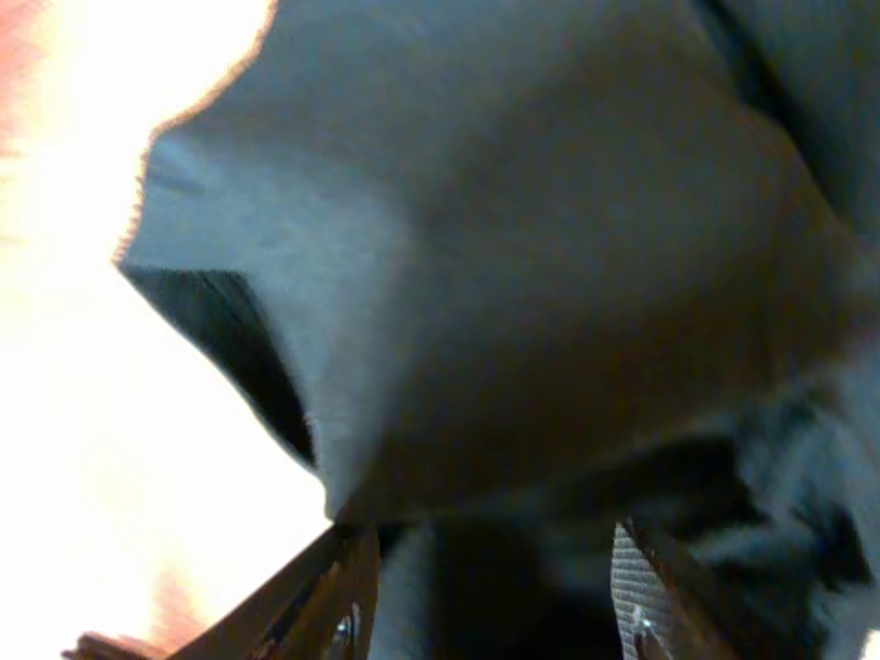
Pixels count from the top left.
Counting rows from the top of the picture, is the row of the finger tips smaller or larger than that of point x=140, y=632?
Smaller
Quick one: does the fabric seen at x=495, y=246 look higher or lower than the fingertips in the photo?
Higher
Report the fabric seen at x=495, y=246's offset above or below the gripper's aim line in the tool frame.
Up by 2.0 centimetres
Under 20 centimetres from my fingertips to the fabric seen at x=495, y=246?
Yep
